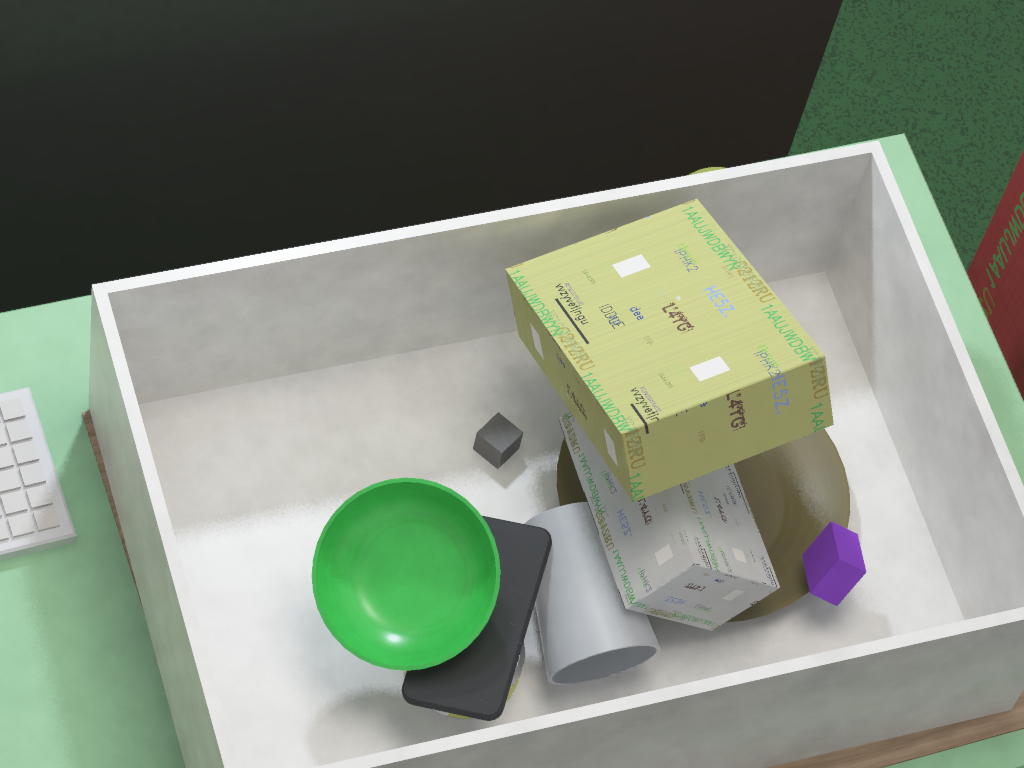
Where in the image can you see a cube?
[497, 440]

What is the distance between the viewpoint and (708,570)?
2.25m

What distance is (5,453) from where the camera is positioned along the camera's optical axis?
2351 millimetres

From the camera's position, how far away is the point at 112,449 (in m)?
2.31

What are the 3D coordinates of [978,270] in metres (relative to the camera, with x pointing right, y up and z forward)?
(0.419, 0.102, 2.879)

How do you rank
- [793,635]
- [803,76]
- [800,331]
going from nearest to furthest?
[800,331], [793,635], [803,76]

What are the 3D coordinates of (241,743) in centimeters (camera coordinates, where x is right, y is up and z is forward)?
(-19.2, -25.5, 227.1)

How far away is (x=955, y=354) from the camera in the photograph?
2315mm

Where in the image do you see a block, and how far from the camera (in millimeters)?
[834,563], 2321 millimeters

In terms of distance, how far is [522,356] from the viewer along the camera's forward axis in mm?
2463

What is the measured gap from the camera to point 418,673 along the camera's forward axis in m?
2.24

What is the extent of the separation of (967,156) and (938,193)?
68 mm

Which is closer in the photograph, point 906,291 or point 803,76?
point 906,291

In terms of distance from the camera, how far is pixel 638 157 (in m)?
2.84

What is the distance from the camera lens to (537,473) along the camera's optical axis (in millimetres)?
2412

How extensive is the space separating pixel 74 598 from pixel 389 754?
33.3cm

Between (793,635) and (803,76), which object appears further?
(803,76)

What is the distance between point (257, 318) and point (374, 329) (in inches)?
4.15

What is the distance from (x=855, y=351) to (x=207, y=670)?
0.65 m
